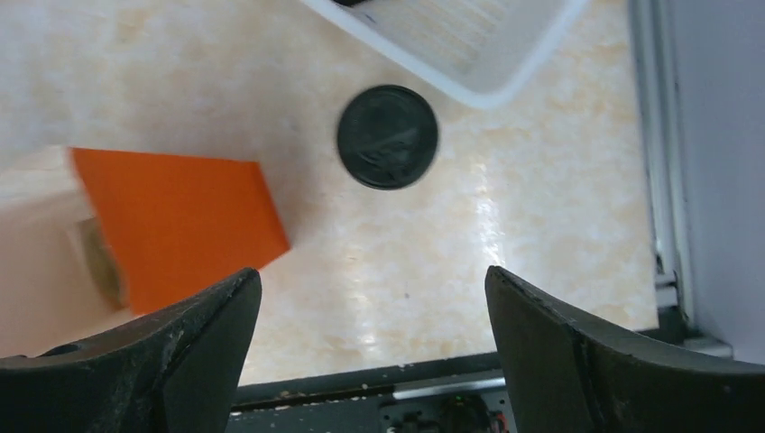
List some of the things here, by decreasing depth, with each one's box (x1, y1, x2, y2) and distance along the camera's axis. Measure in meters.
- white plastic tray: [302, 0, 588, 108], 0.417 m
- black object: [337, 85, 438, 189], 0.326 m

